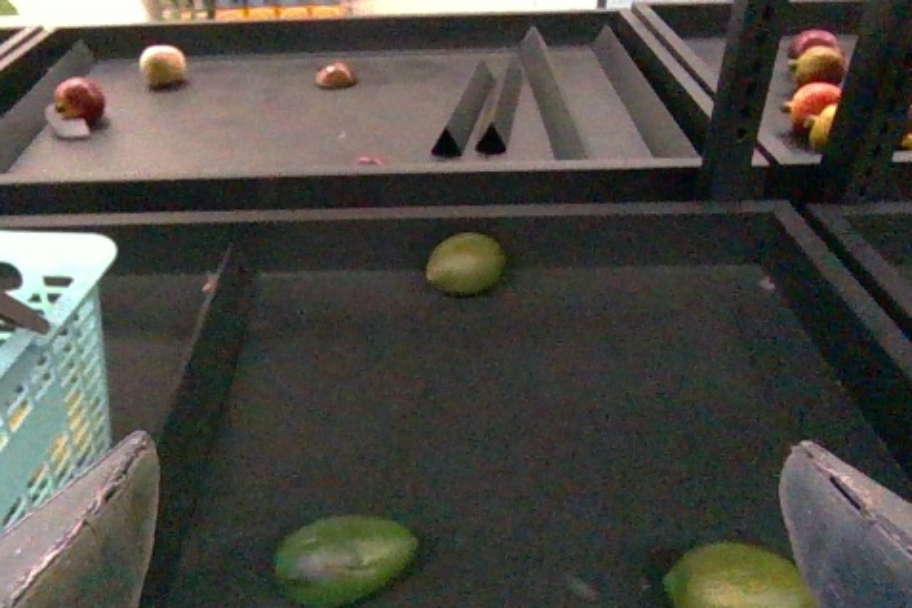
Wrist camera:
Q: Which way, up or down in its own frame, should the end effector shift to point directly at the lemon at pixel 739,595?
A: down
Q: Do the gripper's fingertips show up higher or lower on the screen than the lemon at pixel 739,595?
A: higher
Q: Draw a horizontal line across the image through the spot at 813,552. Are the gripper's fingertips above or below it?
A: above
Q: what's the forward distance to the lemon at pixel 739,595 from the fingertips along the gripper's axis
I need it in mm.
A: 231 millimeters
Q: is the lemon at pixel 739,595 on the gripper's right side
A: yes
